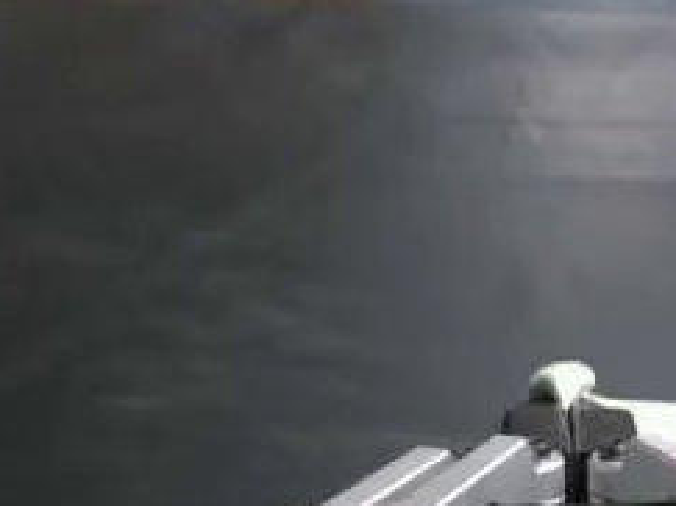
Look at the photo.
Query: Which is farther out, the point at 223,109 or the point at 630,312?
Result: The farther one is the point at 223,109.
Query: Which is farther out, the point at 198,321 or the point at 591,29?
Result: The farther one is the point at 591,29.
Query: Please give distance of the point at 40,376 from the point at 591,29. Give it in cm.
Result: Best guess: 24.7 cm.
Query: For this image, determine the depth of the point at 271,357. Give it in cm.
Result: Its depth is about 24.8 cm.
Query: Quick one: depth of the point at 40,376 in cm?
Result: It's roughly 24.8 cm from the lens.
